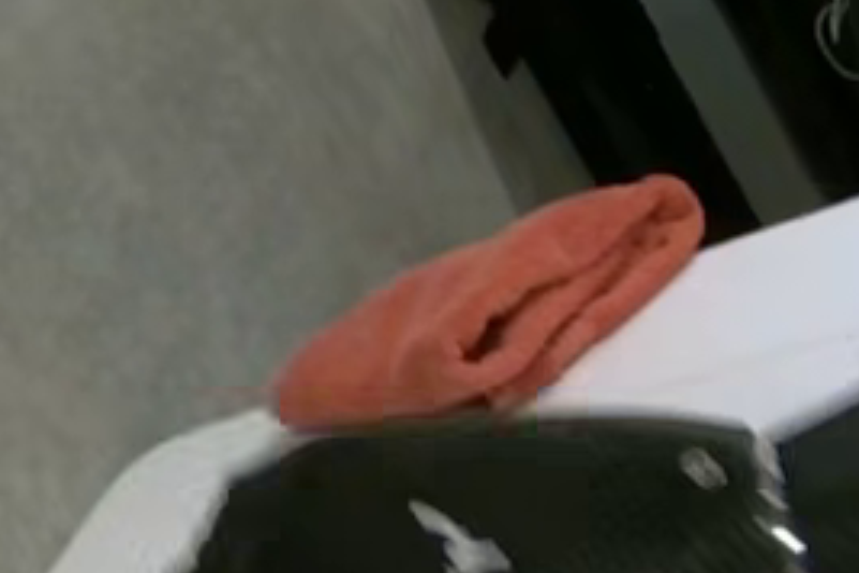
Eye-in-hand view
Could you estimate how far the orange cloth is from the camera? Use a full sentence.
The distance from the camera to the orange cloth is 26.4 inches.
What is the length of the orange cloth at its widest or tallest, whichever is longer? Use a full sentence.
The span of the orange cloth along its longest direction is 10.9 inches.
